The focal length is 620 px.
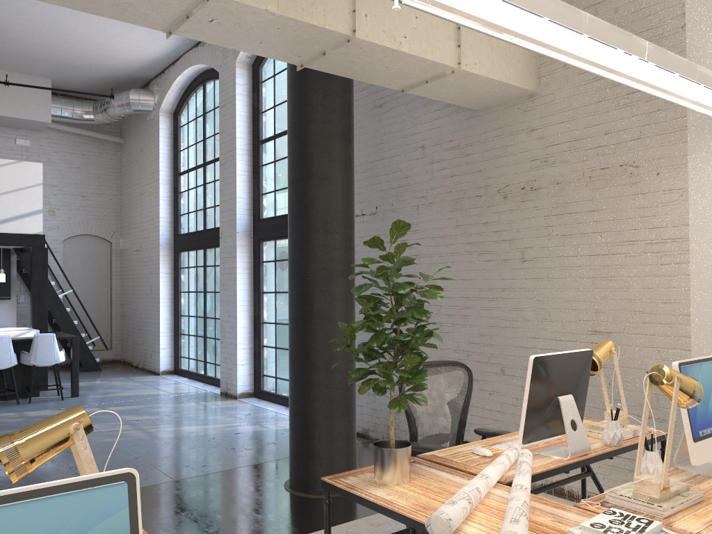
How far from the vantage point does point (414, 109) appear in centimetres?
574

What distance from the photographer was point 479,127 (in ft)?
16.8

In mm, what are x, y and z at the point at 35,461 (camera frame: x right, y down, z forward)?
(-820, 473, 1578)

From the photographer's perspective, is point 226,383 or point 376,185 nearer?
point 376,185

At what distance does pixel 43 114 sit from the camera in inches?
443

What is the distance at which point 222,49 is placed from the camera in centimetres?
902

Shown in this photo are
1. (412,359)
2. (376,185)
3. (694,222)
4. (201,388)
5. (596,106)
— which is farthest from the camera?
(201,388)

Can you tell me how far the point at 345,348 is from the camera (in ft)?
8.12

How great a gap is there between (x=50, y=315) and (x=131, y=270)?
5.62 ft

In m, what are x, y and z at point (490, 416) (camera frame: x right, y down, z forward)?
(1.09, 1.13, 5.00)

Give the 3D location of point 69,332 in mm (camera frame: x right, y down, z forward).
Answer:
(-5261, 1020, 11336)

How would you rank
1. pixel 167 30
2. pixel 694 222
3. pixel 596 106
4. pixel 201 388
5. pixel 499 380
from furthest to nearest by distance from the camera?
pixel 201 388 → pixel 499 380 → pixel 596 106 → pixel 694 222 → pixel 167 30

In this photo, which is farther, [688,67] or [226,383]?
[226,383]

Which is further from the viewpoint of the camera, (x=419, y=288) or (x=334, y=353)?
(x=334, y=353)

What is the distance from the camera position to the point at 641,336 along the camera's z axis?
4012 mm

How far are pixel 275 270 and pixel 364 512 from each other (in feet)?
15.2

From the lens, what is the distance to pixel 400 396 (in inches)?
97.1

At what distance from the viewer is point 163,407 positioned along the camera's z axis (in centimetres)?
806

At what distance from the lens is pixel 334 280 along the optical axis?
183 inches

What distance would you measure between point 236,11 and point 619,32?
192 centimetres

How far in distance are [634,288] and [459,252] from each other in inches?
61.8

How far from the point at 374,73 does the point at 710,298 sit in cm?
255

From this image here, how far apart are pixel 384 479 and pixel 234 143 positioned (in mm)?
6992
